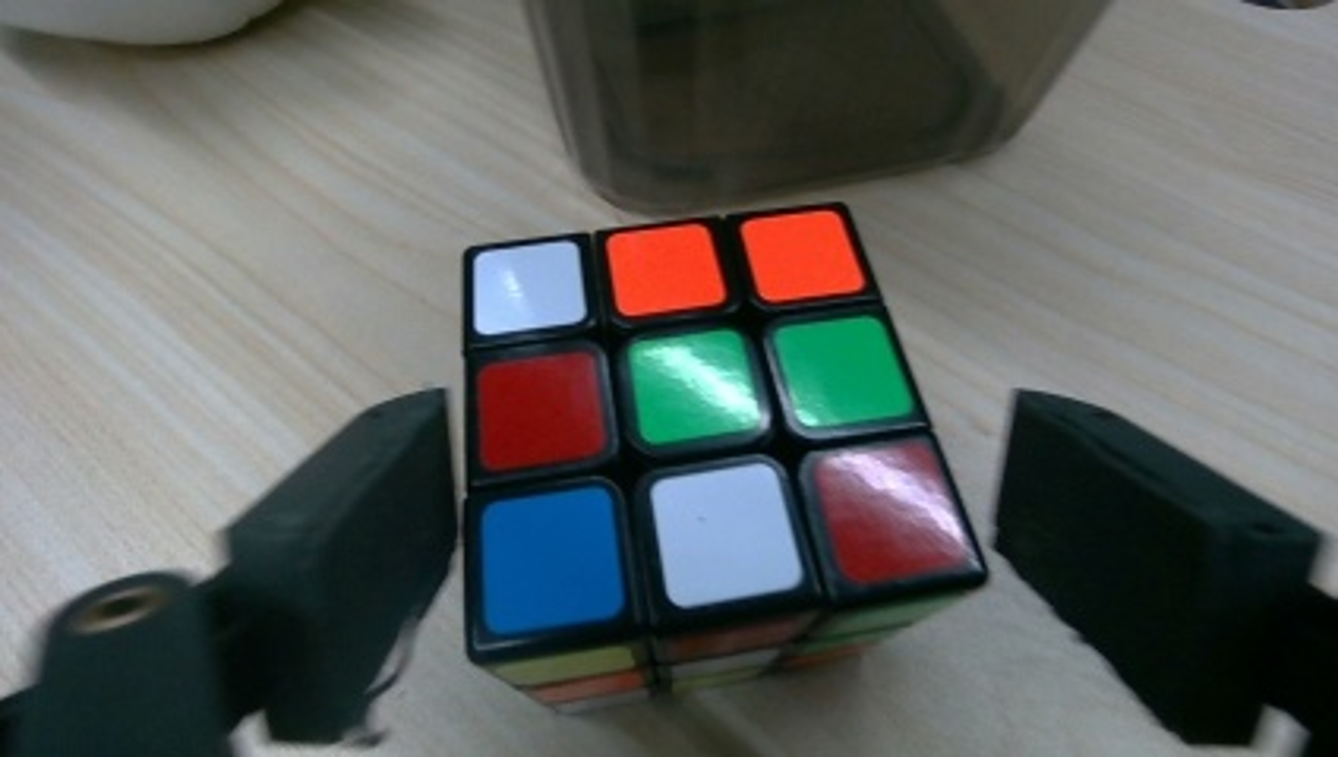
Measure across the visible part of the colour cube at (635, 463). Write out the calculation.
True size: about 5.3 cm
Endpoints: (469, 485), (929, 426)
Apparent size = sqrt((929 - 469)^2 + (485 - 426)^2) = 464 px
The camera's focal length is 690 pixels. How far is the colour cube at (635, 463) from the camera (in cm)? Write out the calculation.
Depth = focal length * true size / apparent size = 690 * 5.3 / 464 = 7.9 cm
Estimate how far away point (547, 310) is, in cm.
8.8
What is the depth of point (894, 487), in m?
0.077
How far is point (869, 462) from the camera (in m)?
0.078
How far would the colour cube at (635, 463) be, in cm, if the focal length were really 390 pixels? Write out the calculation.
Depth = focal length * true size / apparent size = 390 * 5.3 / 464 = 4.5 cm
